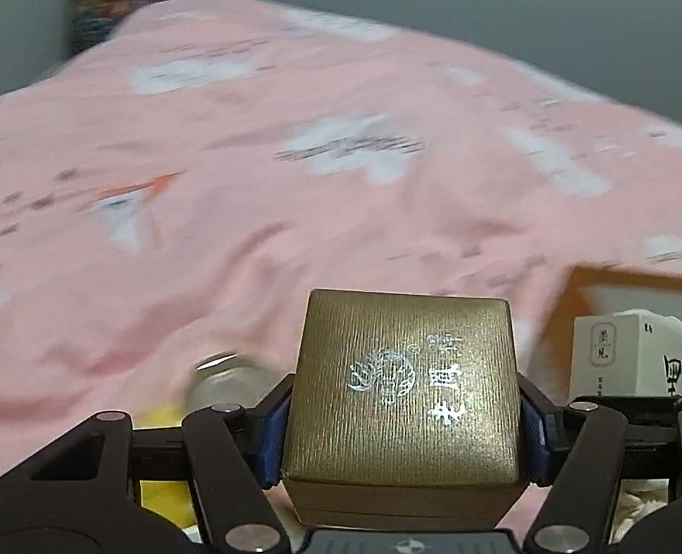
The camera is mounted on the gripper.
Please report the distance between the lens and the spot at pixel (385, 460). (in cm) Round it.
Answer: 11 cm
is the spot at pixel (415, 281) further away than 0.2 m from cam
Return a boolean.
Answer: true
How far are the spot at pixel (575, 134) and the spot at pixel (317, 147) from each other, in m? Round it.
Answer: 0.59 m
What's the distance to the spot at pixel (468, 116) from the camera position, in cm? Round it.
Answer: 69 cm
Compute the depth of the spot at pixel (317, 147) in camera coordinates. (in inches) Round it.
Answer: 25 in
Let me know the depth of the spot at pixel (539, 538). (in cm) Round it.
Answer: 6 cm
